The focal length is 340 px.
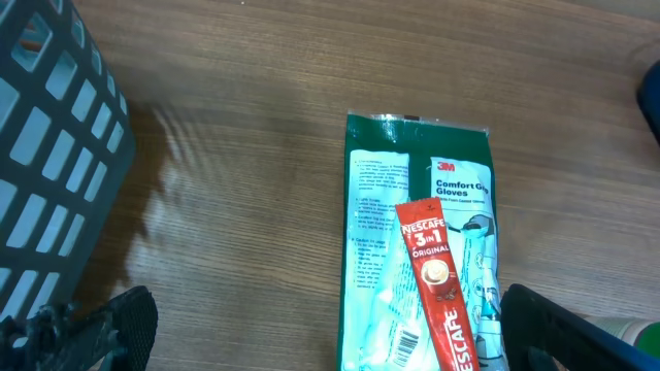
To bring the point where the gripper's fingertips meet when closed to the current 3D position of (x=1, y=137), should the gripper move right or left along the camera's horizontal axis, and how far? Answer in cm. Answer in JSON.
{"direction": "left", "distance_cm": 13.8}

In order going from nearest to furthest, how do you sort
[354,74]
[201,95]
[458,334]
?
1. [458,334]
2. [201,95]
3. [354,74]

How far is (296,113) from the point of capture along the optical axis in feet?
1.02

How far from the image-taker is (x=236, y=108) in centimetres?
30.6

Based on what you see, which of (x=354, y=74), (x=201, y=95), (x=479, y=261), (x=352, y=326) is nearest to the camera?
(x=352, y=326)

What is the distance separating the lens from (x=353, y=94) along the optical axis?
0.33 metres

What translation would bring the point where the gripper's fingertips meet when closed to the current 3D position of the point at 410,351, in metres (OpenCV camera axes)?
(0.053, 0.075, 0.124)

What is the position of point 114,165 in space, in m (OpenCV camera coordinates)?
(-0.158, -0.015, 0.243)

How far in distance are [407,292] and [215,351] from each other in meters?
0.14

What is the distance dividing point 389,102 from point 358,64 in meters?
0.05

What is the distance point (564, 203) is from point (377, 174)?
184mm

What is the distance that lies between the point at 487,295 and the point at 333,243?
12.5 cm

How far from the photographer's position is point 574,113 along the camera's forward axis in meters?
0.35

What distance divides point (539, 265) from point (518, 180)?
7.8 cm

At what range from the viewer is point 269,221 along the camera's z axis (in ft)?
0.91

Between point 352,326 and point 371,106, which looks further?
point 371,106

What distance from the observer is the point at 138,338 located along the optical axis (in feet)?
0.29

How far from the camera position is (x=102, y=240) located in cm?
25.6

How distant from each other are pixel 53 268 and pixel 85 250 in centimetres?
4.0

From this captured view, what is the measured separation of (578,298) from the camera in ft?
0.93

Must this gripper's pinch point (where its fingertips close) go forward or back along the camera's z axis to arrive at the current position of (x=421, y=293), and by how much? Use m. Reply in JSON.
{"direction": "forward", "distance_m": 0.128}

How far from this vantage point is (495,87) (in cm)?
34.8

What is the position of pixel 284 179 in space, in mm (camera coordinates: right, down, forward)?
(-41, -6, 289)

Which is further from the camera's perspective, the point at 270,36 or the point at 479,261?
the point at 270,36

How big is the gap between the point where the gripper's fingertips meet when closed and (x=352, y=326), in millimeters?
159

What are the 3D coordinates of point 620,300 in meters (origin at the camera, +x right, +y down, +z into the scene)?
(0.250, 0.099, 0.287)

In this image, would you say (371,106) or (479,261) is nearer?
(479,261)
